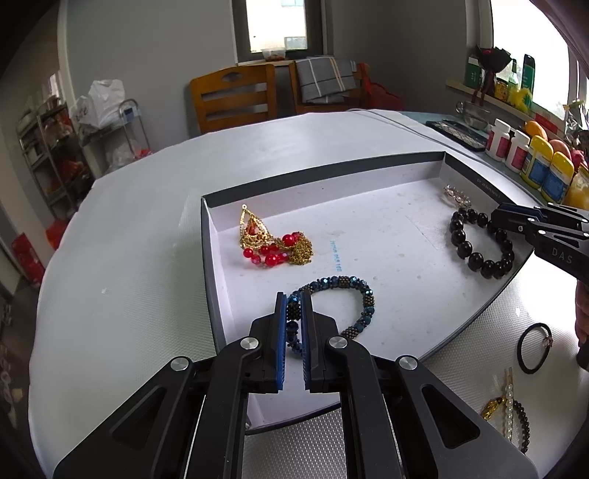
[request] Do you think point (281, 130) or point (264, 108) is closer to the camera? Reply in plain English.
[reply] Comparing point (281, 130) and point (264, 108), the smaller distance from the camera belongs to point (281, 130).
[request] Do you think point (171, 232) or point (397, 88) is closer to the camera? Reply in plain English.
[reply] Comparing point (171, 232) and point (397, 88), the smaller distance from the camera belongs to point (171, 232).
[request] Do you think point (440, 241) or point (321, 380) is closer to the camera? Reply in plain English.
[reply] Comparing point (440, 241) and point (321, 380), the smaller distance from the camera belongs to point (321, 380).
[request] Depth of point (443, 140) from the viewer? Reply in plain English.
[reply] Relative to the camera, point (443, 140) sits at a depth of 36 centimetres.
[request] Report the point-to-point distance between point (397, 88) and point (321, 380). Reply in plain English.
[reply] Measured point to point, point (397, 88) and point (321, 380) are 136 centimetres apart.
